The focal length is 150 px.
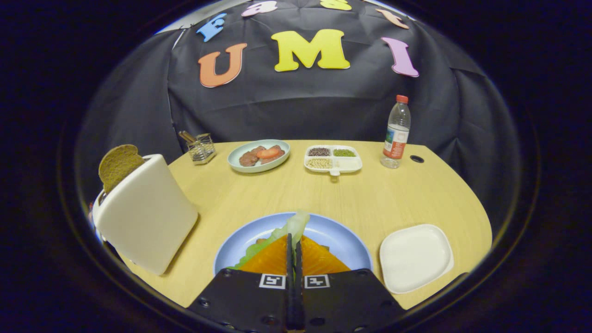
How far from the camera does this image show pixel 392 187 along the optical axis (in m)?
0.311

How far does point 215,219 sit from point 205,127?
0.725 metres

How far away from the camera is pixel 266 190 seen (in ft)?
1.096

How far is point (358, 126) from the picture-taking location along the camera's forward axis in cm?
65.3

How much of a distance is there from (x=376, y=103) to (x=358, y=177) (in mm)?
490

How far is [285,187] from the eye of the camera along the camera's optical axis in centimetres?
34.1

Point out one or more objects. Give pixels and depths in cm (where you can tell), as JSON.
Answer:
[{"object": "water bottle", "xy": [396, 133]}, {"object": "blue plate", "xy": [344, 238], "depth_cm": 18.2}, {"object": "white square tray", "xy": [415, 256]}, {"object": "wooden table", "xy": [370, 199], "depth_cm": 28.5}, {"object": "white toaster", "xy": [145, 215]}, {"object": "pale green lettuce leaf", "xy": [297, 224]}]

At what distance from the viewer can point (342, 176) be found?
369mm

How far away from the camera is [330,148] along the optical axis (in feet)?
1.624

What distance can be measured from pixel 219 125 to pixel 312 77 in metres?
0.565

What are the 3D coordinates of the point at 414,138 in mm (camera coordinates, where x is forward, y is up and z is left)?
(622, 195, -630)

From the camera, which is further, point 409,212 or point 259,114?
point 259,114

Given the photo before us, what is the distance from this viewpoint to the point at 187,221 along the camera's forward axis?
20.0 centimetres

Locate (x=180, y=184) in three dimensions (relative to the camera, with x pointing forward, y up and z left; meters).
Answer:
(0.361, -0.053, 0.385)

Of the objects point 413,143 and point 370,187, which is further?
point 413,143

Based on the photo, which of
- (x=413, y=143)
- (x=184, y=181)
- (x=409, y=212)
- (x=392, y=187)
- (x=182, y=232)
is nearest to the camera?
(x=182, y=232)

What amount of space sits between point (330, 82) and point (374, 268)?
2.435 ft

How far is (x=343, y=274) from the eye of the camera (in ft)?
0.203
